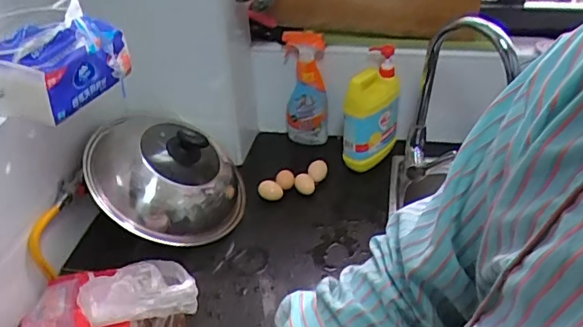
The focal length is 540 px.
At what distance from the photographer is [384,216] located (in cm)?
104.9

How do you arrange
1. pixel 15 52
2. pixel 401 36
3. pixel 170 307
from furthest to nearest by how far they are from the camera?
pixel 401 36, pixel 170 307, pixel 15 52

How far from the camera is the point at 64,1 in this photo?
0.77 metres

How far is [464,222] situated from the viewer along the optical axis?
0.37 meters

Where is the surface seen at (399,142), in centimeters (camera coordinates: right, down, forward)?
(24.8, -4.8, 122.9)

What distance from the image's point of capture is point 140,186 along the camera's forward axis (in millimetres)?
978

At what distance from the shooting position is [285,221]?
109.5 centimetres

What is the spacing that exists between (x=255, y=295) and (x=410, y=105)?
20.43 inches

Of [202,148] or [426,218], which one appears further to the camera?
[202,148]

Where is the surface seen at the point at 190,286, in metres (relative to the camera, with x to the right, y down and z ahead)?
(-0.146, 0.178, 0.774)

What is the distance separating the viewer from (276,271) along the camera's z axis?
96.9cm

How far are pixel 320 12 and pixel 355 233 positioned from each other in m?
0.47

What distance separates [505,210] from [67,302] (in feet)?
2.73

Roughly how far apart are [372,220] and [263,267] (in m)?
0.23

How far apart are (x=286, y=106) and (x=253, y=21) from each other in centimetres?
21.7

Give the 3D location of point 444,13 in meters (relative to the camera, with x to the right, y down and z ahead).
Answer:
(0.314, -0.308, 1.098)

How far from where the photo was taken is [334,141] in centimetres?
129.5

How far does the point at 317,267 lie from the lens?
0.98 metres

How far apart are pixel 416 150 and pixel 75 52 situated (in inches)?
28.17

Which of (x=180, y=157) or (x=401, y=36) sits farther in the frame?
(x=401, y=36)

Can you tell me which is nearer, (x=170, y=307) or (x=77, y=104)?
(x=77, y=104)

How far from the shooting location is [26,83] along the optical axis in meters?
0.63

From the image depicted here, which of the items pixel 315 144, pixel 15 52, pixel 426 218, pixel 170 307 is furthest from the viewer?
pixel 315 144
